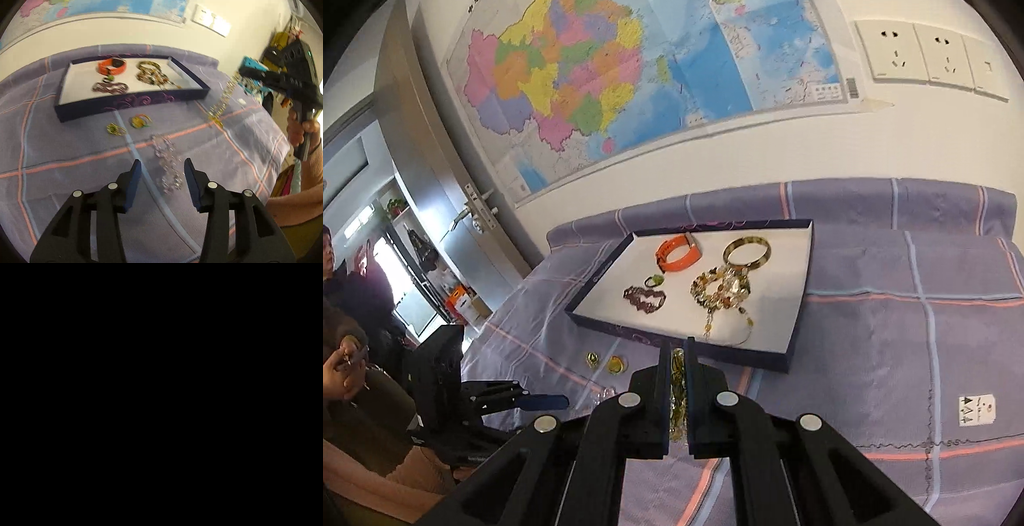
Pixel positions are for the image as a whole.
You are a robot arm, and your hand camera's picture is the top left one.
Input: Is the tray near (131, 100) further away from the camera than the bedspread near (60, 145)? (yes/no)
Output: Yes.
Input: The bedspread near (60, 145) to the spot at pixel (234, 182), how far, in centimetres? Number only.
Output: 25
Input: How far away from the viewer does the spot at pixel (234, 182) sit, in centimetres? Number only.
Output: 15
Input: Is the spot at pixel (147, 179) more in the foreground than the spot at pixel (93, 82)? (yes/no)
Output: Yes.
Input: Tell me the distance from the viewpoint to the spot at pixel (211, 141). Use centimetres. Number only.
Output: 19
